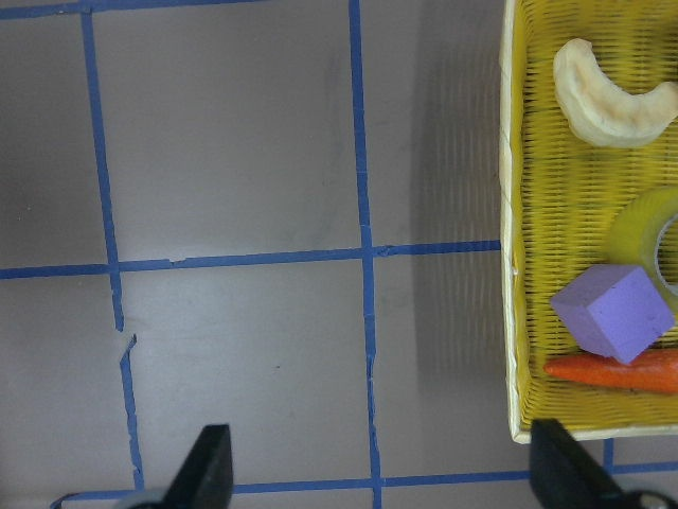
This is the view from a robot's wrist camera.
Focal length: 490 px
The horizontal offset in the image from the tool tip to the tape near (x=639, y=228) is 243 mm right.
Centering the tool tip on the yellow tray near (x=566, y=188) calls for a sideways translation of 193 mm right.
The yellow tray near (x=566, y=188) lies ahead of the gripper tips, along the gripper axis, by 307 mm.
The tape near (x=639, y=228) appears at a camera distance of 423 mm.
